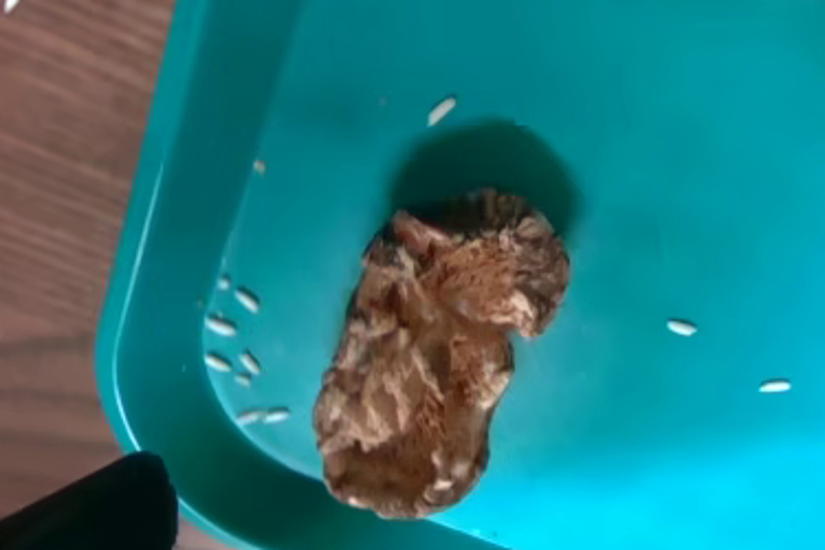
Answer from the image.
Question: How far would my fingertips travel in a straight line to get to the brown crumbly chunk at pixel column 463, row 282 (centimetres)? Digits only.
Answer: 4.9

